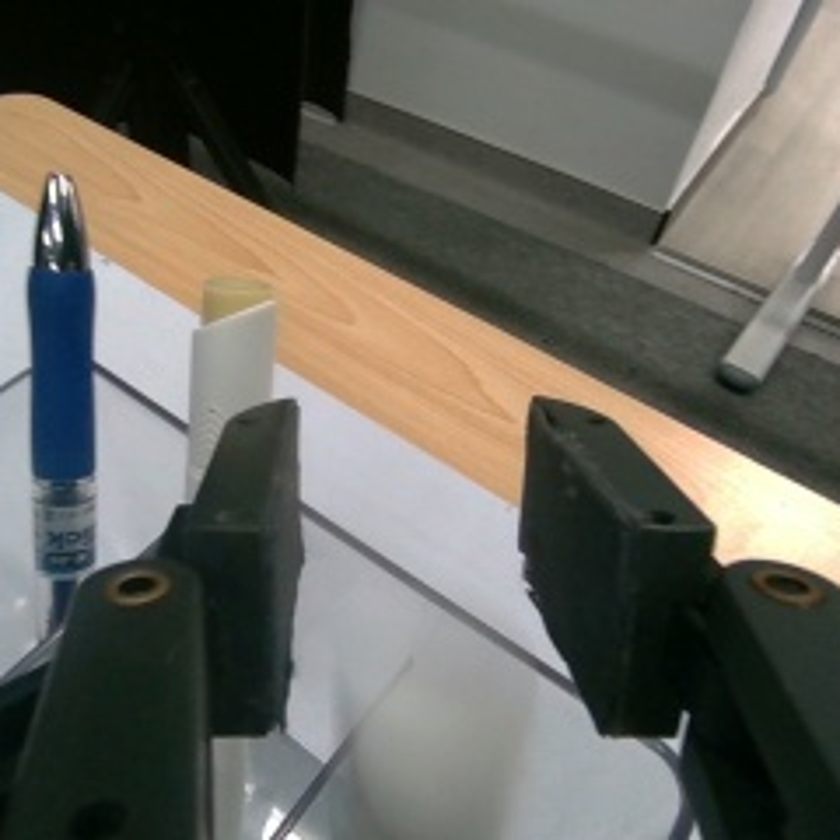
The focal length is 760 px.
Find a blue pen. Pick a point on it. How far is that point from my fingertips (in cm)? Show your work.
Where the fingertips would meet: at (405, 463), depth ≈ 11.2 cm
Blue pen: at (61, 278), depth ≈ 13.1 cm
Forward = object depth - fingertip depth = 13.1 - 11.2 = 1.9 cm
Right of the fingertips ≈ -5.8 cm
Down from the fingertips ≈ -3.1 cm
Distance = √(forward² + right² + down²) = √(1.9² + (-5.8)² + (-3.1)²) = 6.8 cm
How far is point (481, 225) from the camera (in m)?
1.554
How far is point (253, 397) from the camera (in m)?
0.098
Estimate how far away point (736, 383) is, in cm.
126.4
